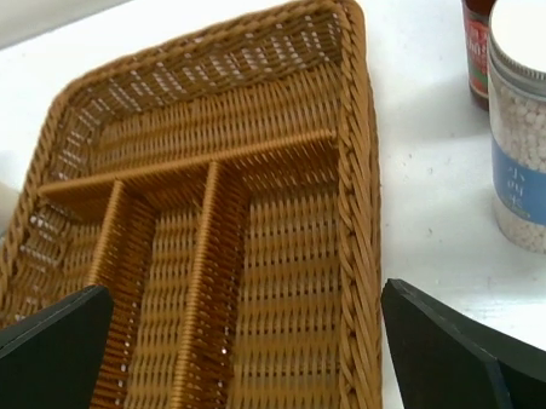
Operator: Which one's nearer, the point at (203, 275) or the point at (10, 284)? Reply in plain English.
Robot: Looks like the point at (203, 275).
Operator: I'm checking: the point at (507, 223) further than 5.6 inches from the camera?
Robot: yes
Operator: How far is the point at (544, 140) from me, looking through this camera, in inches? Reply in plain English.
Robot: The camera is 7.3 inches from the point at (544, 140).
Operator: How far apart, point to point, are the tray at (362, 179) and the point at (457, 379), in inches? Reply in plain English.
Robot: ~7.0 inches
